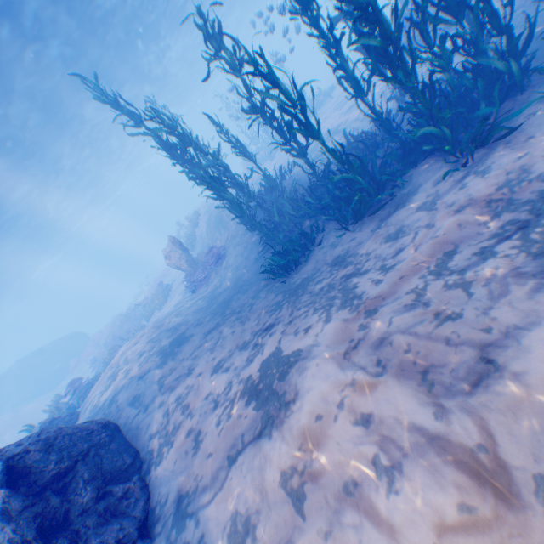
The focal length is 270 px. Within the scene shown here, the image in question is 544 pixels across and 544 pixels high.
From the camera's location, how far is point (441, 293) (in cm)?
351

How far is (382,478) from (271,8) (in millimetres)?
16699

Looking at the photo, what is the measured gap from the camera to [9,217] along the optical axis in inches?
867

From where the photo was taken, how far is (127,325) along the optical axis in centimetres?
2345

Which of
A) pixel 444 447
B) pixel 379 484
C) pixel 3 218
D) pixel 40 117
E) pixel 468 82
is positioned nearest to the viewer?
pixel 444 447

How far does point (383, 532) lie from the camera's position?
237 cm

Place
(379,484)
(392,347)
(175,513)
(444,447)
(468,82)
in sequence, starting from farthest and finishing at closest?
(468,82) → (175,513) → (392,347) → (379,484) → (444,447)

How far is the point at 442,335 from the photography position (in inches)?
117

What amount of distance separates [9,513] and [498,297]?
22.3 feet

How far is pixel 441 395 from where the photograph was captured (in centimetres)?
262

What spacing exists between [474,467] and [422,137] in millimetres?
6983

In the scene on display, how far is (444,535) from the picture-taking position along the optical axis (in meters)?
2.16

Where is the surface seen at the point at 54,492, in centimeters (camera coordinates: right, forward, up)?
(-345, 432, -350)

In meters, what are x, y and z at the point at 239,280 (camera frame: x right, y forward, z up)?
(-1.32, 10.95, -0.32)

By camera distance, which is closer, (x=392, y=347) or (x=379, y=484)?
(x=379, y=484)

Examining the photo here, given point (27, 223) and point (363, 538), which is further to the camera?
point (27, 223)

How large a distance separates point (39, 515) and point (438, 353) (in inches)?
225

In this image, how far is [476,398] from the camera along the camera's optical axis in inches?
97.1

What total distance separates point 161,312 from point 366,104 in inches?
685

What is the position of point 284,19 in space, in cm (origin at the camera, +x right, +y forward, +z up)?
(294, 6488, 6031)

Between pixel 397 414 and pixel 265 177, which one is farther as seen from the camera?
pixel 265 177

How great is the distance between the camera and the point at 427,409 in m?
2.61

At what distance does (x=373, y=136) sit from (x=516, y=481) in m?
8.99
